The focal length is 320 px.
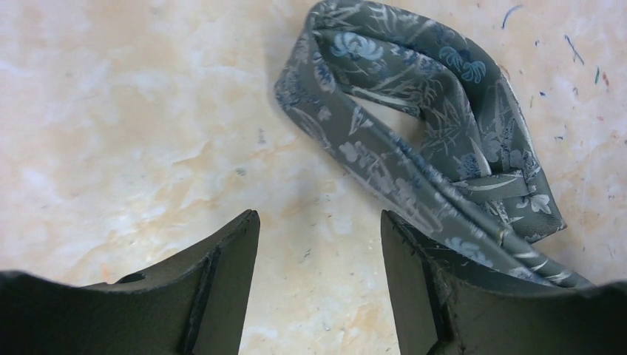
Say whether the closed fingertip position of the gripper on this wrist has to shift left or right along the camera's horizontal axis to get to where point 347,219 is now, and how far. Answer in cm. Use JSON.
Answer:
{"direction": "right", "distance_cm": 1.9}

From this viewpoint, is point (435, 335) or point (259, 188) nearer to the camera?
point (435, 335)

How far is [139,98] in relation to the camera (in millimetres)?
193

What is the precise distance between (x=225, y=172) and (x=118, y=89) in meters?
0.081

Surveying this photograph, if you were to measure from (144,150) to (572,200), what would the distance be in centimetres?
29.6

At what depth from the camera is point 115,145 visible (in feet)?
0.634

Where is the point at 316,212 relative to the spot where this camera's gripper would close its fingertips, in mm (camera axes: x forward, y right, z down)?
(60, -2, 4)

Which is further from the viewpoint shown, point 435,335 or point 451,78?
point 451,78

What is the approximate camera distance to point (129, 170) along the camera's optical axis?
0.640 ft

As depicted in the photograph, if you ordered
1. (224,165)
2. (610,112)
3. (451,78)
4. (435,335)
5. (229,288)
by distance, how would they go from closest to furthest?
(435,335) → (229,288) → (451,78) → (224,165) → (610,112)

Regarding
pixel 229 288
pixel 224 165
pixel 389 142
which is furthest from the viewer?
pixel 224 165

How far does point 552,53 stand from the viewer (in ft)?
0.727

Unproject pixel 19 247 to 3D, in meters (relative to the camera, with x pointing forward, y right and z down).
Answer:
(0.190, -0.180, 0.042)

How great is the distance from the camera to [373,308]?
0.217 meters

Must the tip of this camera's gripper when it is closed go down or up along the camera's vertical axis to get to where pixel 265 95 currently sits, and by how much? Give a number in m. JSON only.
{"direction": "up", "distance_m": 0.071}

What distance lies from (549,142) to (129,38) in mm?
287

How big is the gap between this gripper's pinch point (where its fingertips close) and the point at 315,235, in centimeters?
6.4

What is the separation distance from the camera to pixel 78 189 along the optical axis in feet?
0.631

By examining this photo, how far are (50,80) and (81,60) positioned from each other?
21 mm

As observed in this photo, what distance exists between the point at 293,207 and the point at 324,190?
0.023 meters

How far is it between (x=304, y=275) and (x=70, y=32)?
0.673 feet

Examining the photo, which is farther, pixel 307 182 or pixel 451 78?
pixel 307 182

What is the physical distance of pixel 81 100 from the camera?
190mm

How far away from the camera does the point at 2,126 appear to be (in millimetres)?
186

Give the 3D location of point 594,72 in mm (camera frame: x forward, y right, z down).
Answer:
(226, 197, -75)

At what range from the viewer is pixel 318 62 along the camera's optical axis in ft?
0.500

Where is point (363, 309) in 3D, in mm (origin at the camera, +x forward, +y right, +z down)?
(217, 30, 90)
